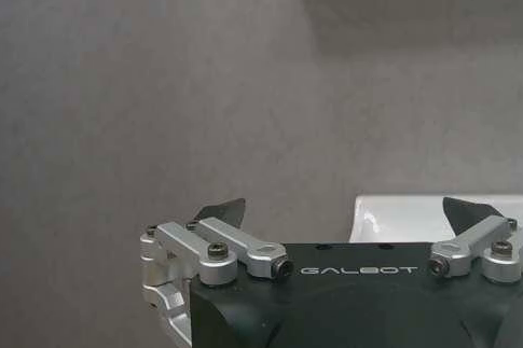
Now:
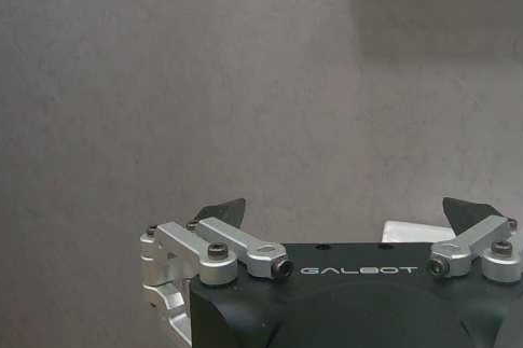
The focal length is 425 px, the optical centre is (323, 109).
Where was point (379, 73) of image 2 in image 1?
[336, 66]
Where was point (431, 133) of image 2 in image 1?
[387, 114]
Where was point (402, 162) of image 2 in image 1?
[364, 143]
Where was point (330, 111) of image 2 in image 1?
[295, 104]
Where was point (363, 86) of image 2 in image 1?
[323, 79]
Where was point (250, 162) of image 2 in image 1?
[226, 159]
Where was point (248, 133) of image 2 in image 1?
[222, 132]
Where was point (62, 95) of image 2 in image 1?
[31, 116]
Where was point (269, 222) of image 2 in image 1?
[249, 212]
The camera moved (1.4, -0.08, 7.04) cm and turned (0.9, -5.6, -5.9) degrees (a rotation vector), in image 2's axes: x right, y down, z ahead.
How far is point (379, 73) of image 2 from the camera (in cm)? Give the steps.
In image 1: (336, 66)
Lens distortion: small
With the camera's turn undone = (336, 66) rotated by (-0.9, 5.6, 5.9) degrees = (382, 76)
Shift in x = 382 - 379 = 3 px, too small to triangulate
Depth by eye ≈ 62.9 cm
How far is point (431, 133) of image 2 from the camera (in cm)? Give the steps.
In image 1: (387, 114)
Lens distortion: small
With the camera's turn undone = (387, 114) rotated by (-0.9, 5.6, 5.9) degrees = (429, 130)
Shift in y = 130 - 133 = -3 px, too small to triangulate
Depth by eye ≈ 61.4 cm
